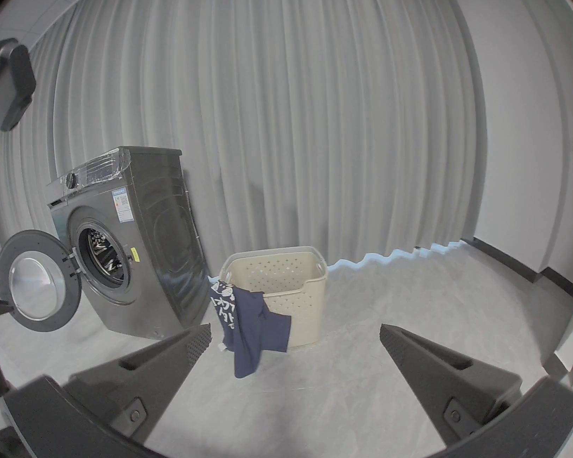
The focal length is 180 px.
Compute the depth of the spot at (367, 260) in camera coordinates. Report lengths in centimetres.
roughly 126.7 cm
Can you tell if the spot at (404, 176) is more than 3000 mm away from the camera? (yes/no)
no
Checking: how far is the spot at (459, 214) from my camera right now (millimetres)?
roughly 1140 mm
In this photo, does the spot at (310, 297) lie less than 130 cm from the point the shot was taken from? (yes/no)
yes
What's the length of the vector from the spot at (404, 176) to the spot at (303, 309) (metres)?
roughly 1.026 m
